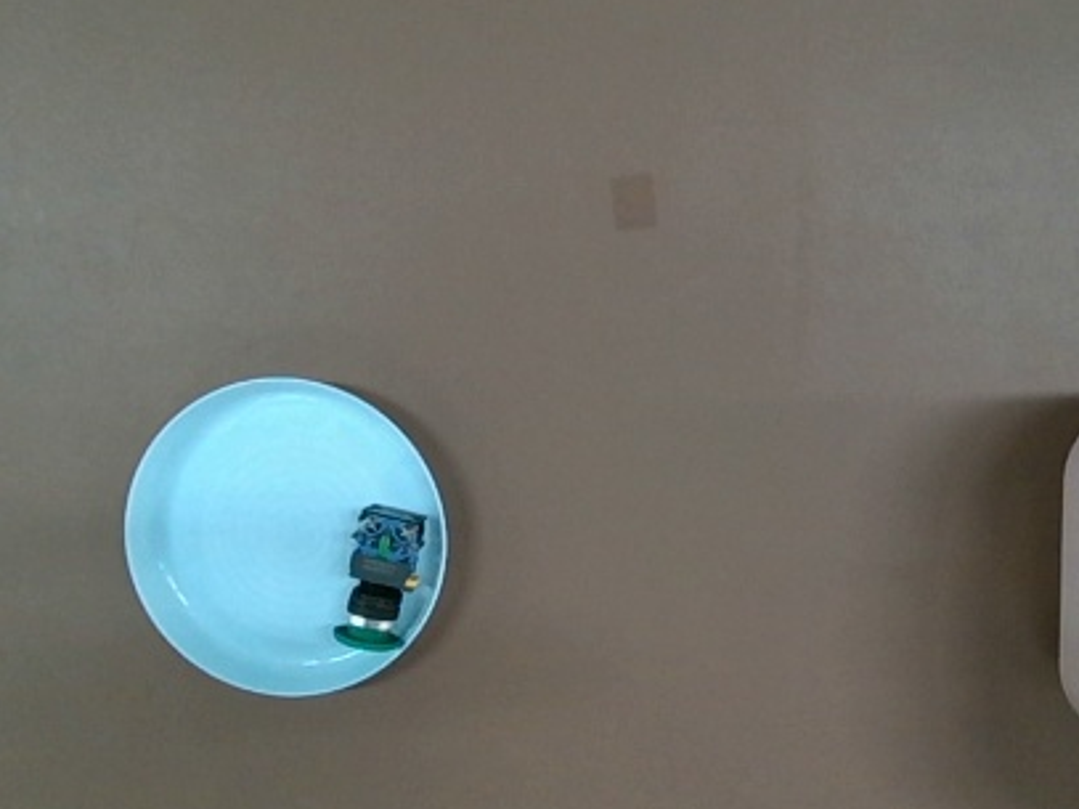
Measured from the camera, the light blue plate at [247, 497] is 60.1 cm away.
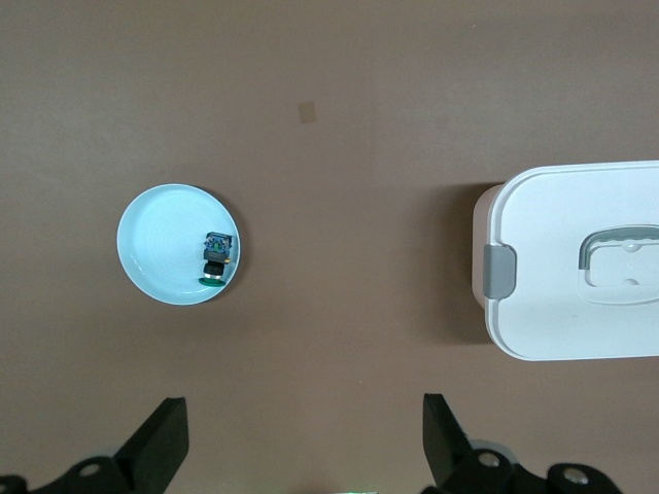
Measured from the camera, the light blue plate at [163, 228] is 61.1 cm away.
